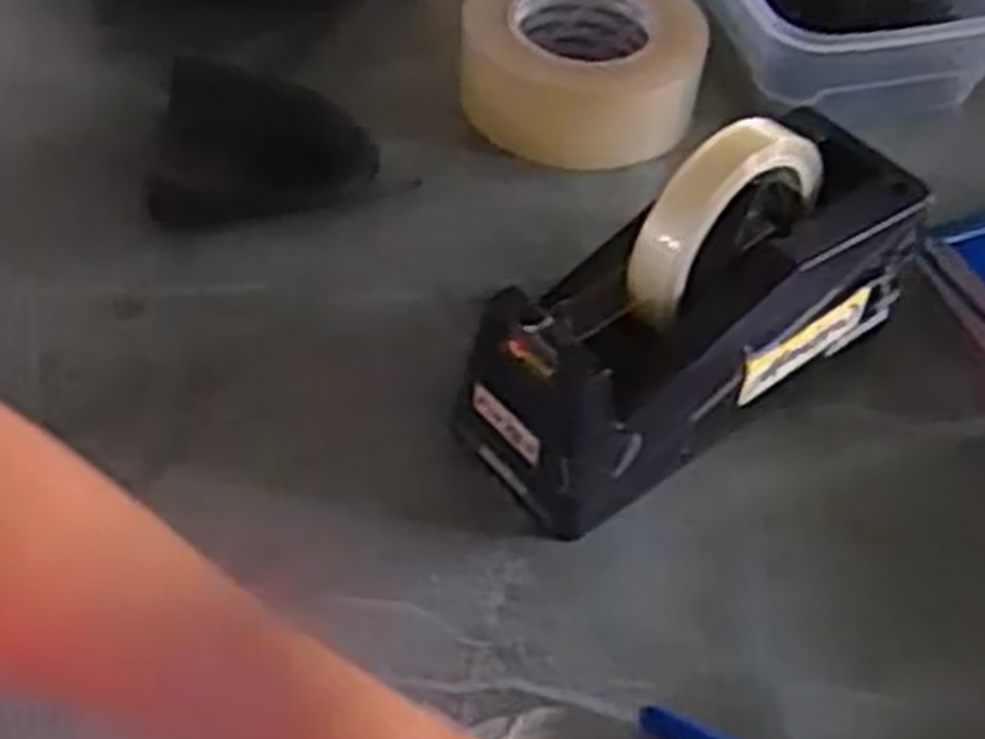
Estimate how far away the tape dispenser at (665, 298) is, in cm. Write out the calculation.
Opposite edges: (482, 463), (894, 161)
Physical span: about 21.0 cm
Span in the image = sqrt((894 - 482)^2 + (463 - 161)^2) = 511 px
Focal length: about 1230 px
Depth = focal length * physical span / span in the image = 1230 * 21.0 / 511 = 50.5 cm
